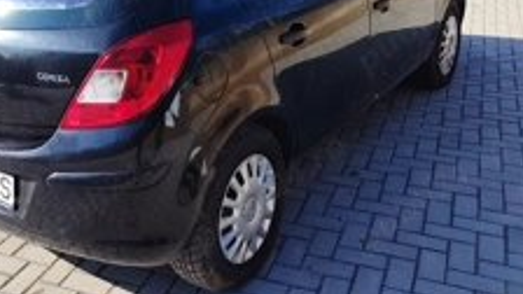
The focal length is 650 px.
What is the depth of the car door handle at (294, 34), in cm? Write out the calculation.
Endpoints: (278, 37), (306, 37)
Actual size: about 10.1 cm
Size in pixels = 306 - 278 = 28 px
Distance = focal length * actual size / size in pixels = 650 * 10.1 / 28 = 234.5 cm
